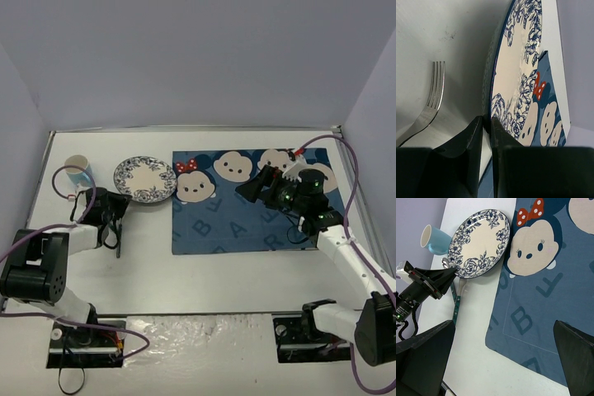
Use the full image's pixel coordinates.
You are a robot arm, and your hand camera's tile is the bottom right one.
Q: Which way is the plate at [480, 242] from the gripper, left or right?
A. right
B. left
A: B
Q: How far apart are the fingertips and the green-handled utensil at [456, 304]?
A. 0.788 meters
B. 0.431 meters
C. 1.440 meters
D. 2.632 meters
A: B
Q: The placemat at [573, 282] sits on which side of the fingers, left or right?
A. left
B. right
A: B
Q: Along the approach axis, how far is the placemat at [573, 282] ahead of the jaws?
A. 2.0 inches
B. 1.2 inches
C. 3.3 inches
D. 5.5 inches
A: D
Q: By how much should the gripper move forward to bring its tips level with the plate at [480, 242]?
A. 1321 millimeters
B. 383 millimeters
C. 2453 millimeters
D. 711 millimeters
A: B
